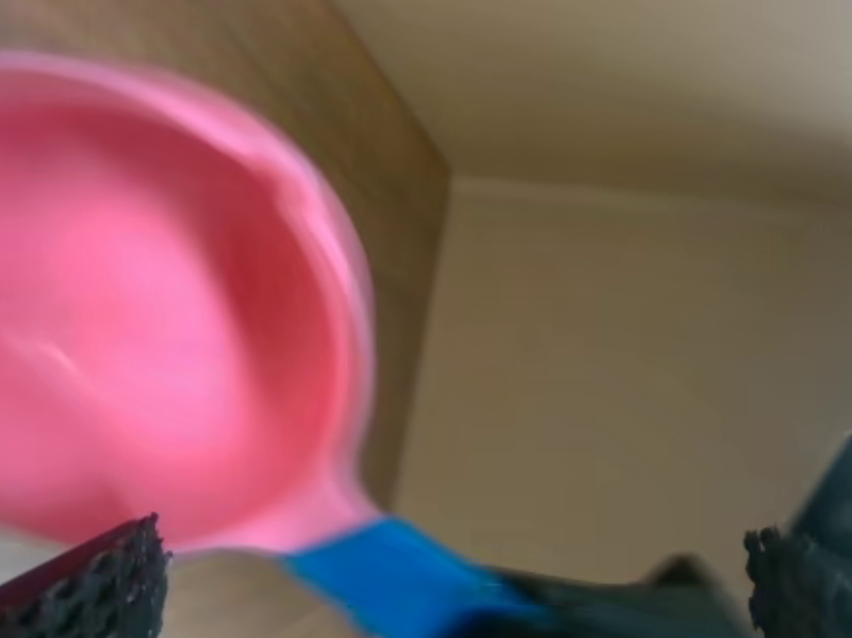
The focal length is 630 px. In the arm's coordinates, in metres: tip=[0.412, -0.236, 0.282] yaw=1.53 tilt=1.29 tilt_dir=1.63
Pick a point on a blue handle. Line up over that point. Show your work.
Blue handle: pixel (414, 592)
Going straight down, the gripper lands at: (349, 534)
Gap right in the picture ≈ 0.002 m
Gap up in the picture ≈ -0.012 m
Picture right, in the arm's axes = (cos(yaw), sin(yaw)) = (cos(1.53), sin(1.53)) = (0.041, 0.999)
Picture up, in the arm's axes = (-sin(yaw), cos(yaw)) = (-0.999, 0.041)
Move = gap right × picture right + gap up × picture up = 0.002 × (0.041, 0.999) + (-0.012) × (-0.999, 0.041) = (0.012, 0.002) m
New position = tip + move = (0.412, -0.236) + (0.012, 0.002) = (0.424, -0.234) m
Distance to move = √(0.012² + 0.002²) = 0.012 m
Already lined up (within 0.02 m)? 0.012 < 0.02, so yes
